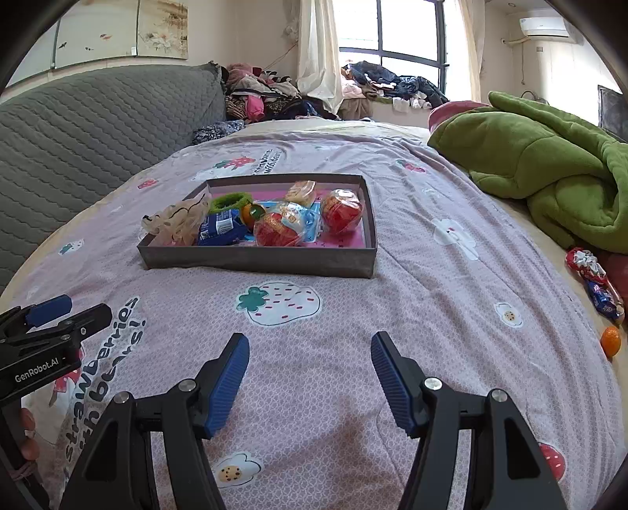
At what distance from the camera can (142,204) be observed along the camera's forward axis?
0.422 metres

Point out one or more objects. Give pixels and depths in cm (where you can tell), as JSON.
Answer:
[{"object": "green ring", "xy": [230, 201]}, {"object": "loose tangerine", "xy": [611, 340]}, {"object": "quilt", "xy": [392, 297], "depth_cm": 21.4}]

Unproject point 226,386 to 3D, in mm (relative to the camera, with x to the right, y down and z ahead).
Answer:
(-33, 43, 82)

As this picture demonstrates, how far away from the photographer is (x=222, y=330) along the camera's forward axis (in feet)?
0.610

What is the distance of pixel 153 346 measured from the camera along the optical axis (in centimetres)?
17.3

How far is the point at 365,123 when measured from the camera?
123.6 centimetres

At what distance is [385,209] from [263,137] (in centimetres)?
67.0

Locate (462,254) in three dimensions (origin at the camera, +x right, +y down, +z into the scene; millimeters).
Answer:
(184, -25, 253)

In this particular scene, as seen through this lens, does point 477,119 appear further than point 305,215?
Yes

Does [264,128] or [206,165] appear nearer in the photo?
[206,165]

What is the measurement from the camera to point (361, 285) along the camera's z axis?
0.760 ft

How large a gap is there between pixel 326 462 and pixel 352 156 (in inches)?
24.08

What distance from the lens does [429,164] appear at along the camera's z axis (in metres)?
0.532

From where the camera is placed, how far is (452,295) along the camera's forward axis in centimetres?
20.4

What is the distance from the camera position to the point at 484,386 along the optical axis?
129 millimetres

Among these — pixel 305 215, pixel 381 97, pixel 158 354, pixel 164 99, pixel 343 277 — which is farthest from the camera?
pixel 381 97

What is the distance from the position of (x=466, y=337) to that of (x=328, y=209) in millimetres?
199

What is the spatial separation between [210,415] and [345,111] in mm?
2705
